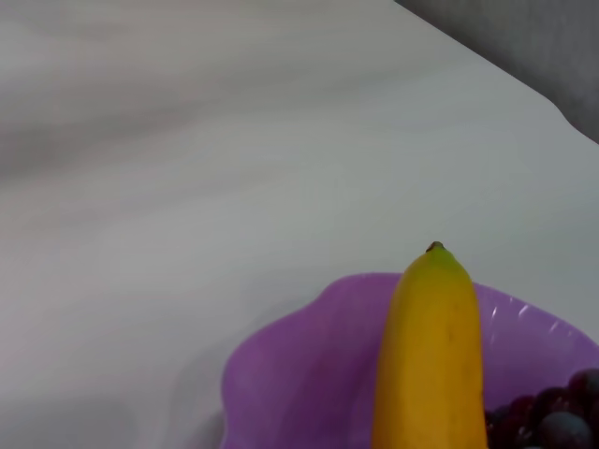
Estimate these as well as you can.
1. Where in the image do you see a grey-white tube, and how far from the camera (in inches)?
This photo doesn't show any grey-white tube.
2. Can the camera see the plate right now? Return a boolean.
true
